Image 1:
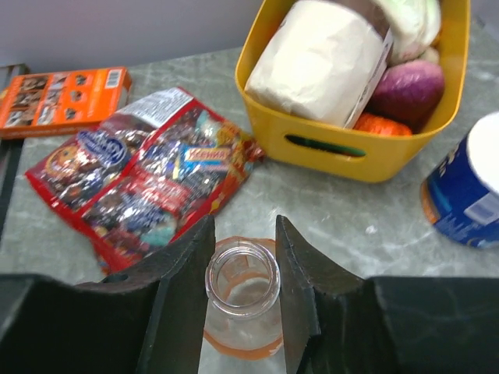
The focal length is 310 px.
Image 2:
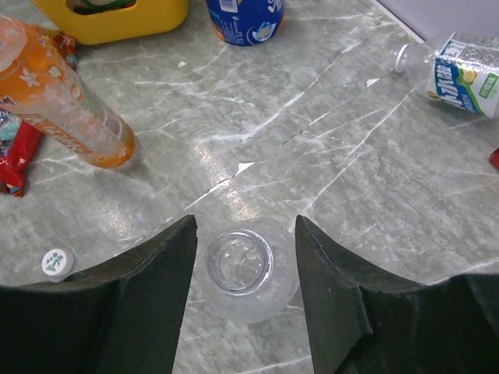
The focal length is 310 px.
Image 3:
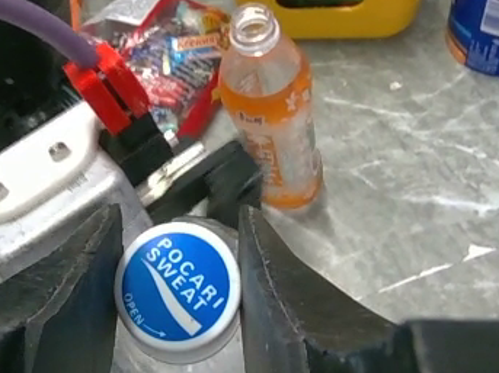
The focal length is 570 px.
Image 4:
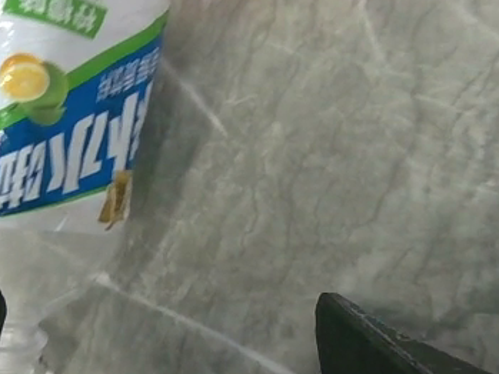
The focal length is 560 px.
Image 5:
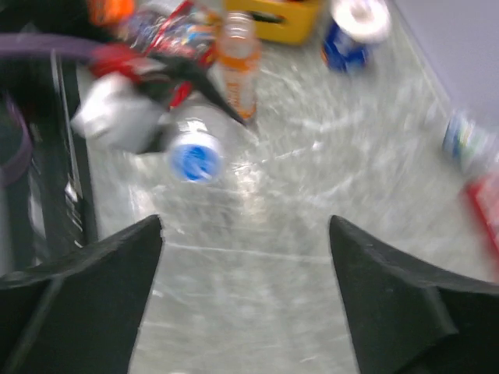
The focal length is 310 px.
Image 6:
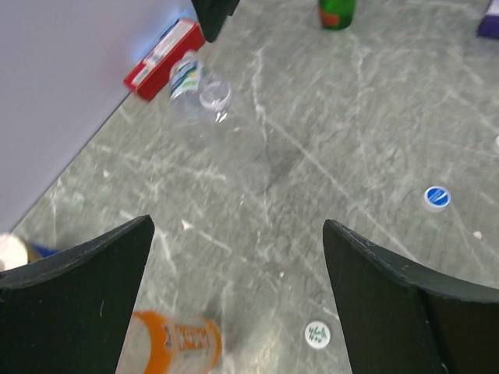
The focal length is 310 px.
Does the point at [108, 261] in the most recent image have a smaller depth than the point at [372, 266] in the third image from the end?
yep

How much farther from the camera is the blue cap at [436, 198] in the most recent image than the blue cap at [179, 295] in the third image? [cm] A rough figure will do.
25

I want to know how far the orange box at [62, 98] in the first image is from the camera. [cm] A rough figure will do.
43

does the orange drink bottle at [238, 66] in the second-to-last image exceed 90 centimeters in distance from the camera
nope

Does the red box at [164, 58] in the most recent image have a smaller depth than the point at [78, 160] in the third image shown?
nope

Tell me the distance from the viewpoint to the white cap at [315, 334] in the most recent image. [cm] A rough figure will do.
35

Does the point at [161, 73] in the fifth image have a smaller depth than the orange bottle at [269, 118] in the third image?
yep

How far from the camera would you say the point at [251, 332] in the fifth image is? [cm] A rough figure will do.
49

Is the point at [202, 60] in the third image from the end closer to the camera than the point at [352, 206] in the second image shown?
yep

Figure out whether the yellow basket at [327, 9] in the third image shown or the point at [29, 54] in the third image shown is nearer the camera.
point at [29, 54] in the third image shown

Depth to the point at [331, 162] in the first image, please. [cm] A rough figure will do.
33

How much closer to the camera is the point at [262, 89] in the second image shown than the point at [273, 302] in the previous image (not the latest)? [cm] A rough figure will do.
11

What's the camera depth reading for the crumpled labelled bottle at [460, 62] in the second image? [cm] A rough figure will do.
31

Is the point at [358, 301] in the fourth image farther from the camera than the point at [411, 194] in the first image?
nope

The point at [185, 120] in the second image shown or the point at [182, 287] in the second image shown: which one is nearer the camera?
point at [182, 287] in the second image shown

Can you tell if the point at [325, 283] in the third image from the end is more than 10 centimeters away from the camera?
yep

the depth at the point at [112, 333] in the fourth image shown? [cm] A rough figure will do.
18

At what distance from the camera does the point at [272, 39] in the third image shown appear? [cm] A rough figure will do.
35

